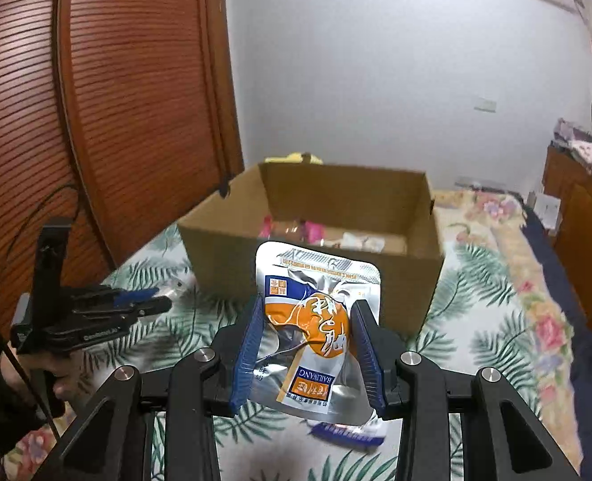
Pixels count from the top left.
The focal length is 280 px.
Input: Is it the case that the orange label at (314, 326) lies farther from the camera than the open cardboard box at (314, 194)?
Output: no
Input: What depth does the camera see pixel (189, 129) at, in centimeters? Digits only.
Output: 105.8
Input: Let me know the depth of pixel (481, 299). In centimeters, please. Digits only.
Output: 32.3
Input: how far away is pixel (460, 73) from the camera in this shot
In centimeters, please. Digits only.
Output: 138.7
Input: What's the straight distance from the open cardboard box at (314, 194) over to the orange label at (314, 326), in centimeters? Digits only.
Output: 40.6
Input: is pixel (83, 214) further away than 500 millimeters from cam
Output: yes
